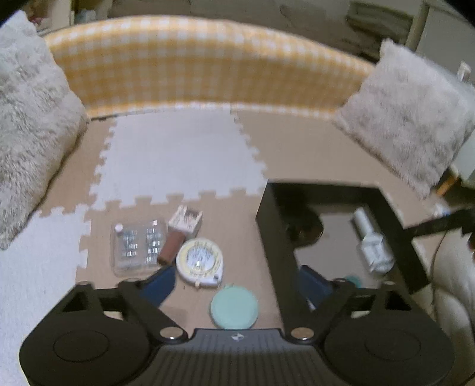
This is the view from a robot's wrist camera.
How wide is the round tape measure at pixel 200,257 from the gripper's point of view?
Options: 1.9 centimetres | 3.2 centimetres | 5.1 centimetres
5.1 centimetres

